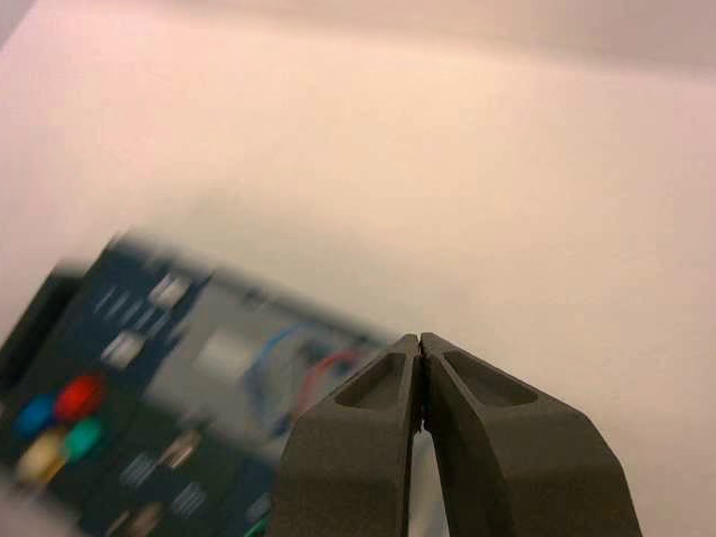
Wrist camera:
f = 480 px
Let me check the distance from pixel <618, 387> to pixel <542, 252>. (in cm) approximately 11.8 centimetres
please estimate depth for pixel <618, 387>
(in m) approximately 0.333 metres
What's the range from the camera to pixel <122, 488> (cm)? approximately 35.8 centimetres
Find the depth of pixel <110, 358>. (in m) approximately 0.398 metres
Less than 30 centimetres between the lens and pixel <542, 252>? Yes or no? no
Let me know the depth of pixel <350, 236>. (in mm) approximately 430 millimetres
